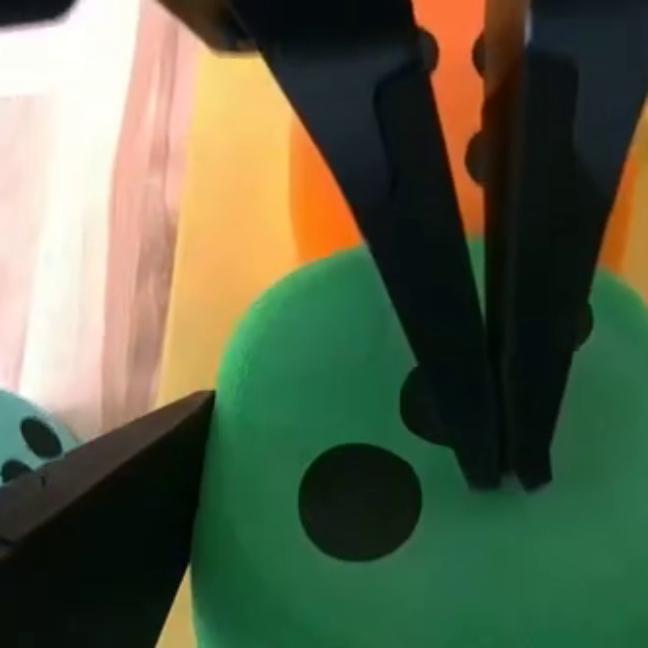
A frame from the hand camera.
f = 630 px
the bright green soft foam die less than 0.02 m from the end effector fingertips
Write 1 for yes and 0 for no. 0
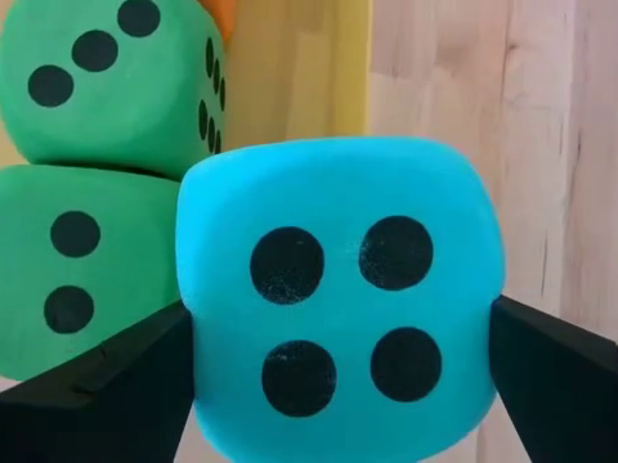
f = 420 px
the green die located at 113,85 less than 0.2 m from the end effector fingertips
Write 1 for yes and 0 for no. 1
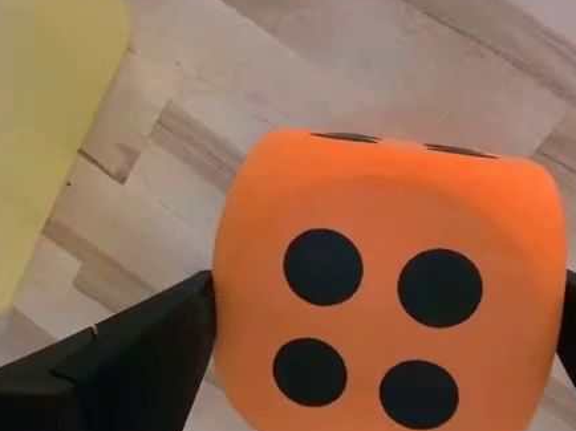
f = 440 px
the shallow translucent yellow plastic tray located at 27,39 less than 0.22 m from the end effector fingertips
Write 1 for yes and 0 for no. 1
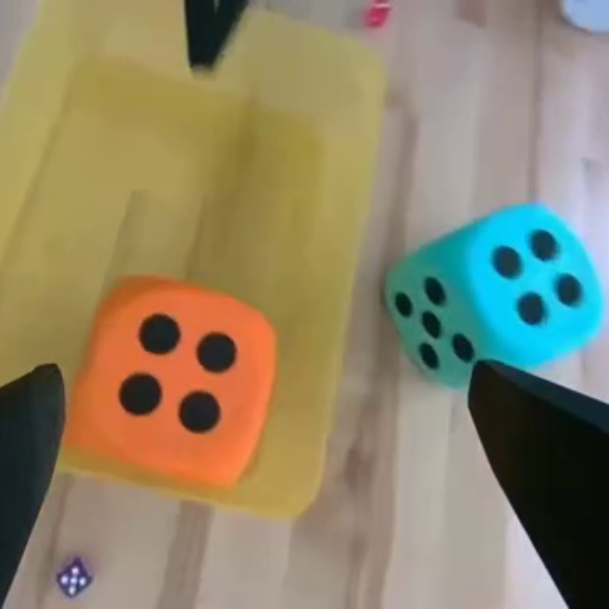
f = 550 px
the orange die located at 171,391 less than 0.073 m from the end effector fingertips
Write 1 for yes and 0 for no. 0
